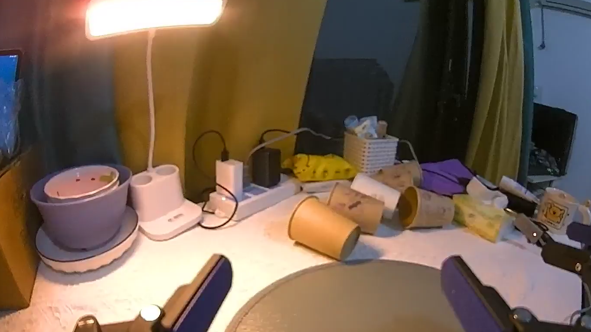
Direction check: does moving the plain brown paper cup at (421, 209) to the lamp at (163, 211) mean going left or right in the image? Left
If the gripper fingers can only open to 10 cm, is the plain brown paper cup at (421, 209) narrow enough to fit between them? Yep
